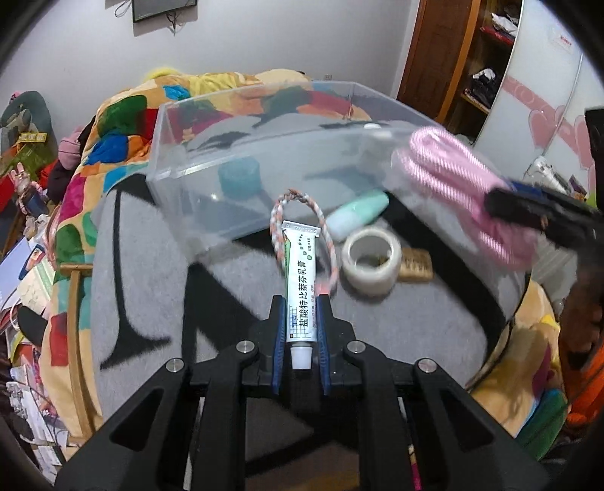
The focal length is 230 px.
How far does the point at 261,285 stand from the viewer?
0.150 meters

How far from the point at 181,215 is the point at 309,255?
8.1cm

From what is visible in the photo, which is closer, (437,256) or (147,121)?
(437,256)

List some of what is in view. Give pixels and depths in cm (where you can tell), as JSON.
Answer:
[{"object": "tape roll", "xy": [372, 261], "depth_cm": 16.3}, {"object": "small wooden block", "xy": [415, 266], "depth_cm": 15.2}, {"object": "teal round container", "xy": [240, 176], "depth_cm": 12.9}, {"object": "clear plastic box", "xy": [189, 166]}, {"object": "wardrobe", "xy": [491, 76]}, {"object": "mint bottle", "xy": [359, 215], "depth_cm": 17.8}]

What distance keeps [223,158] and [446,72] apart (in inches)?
91.23

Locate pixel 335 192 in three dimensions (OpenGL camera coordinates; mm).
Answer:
(27, 43, -184)

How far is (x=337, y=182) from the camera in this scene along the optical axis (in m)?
0.176

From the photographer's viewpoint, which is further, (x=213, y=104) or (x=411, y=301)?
(x=213, y=104)

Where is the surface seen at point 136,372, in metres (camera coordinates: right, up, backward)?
(-0.105, -0.081, -0.102)

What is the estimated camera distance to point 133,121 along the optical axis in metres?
0.434

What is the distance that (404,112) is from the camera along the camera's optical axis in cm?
21.6

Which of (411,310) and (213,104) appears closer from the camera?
(411,310)

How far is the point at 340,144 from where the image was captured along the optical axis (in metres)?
0.145

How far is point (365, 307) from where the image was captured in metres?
0.144

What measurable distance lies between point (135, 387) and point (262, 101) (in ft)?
0.983

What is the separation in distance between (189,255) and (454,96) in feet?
5.080

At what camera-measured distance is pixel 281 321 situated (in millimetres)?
96

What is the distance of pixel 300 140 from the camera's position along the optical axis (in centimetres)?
12.9
